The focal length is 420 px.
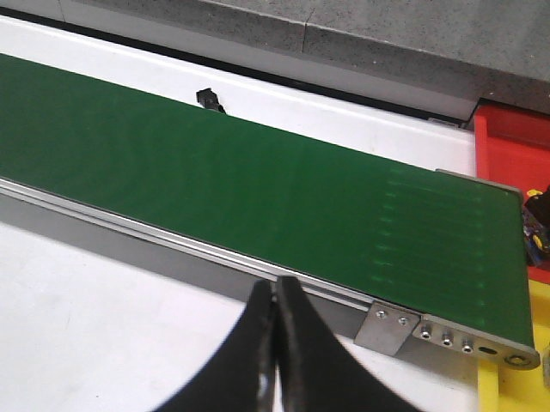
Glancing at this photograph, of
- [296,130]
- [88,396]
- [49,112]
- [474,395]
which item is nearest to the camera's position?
[88,396]

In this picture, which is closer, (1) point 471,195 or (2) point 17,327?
(2) point 17,327

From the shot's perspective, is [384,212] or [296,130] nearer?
[384,212]

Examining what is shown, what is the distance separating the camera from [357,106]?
22.13 inches

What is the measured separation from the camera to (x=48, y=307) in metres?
0.35

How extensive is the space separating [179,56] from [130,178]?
0.32 m

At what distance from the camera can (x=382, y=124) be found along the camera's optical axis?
1.779ft

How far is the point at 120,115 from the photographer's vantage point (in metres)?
0.41

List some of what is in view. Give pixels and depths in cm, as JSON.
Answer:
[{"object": "yellow tray", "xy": [516, 386], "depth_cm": 33.3}, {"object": "belt", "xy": [258, 197], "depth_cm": 35.0}, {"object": "red tray", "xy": [514, 142], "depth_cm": 53.2}]

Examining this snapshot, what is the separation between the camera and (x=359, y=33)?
1.638 feet

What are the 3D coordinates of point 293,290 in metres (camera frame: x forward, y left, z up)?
(0.104, -0.005, -0.023)

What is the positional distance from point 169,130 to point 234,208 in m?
0.11

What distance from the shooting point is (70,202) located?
13.20 inches

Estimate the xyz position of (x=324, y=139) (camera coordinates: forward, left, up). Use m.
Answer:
(0.514, -0.063, 0.069)

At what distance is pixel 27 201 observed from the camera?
13.75 inches

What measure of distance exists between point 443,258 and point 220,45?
40.4 centimetres

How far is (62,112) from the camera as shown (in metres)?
0.40

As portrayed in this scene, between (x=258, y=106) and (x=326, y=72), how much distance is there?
101mm
